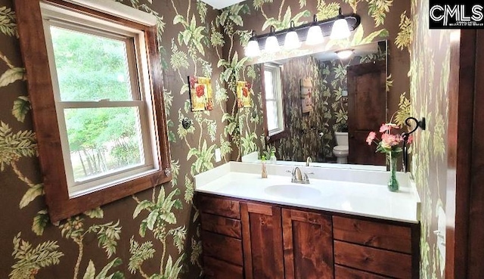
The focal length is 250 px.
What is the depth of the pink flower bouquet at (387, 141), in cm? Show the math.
Endpoints: (365, 139), (403, 139)
Actual span ~ 25.1 cm
Span in the image = 403 - 365 = 38 px
Depth = focal length * actual span / span in the image = 250 * 25.1 / 38 = 165.1 cm
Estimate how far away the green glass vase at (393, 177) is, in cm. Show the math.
Endpoints: (393, 154), (393, 191)
Actual span ~ 25.1 cm
Span in the image = 191 - 154 = 37 px
Depth = focal length * actual span / span in the image = 250 * 25.1 / 37 = 169.6 cm
